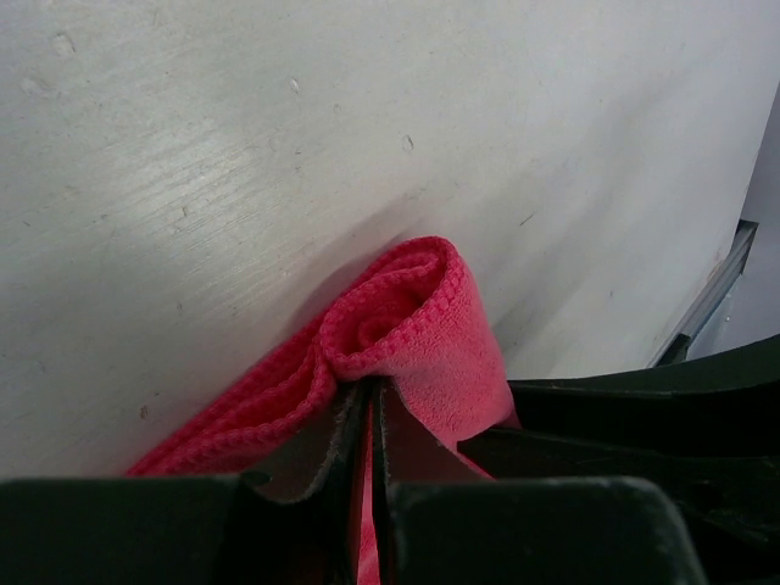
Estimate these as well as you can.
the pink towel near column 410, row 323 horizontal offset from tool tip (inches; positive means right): +0.4
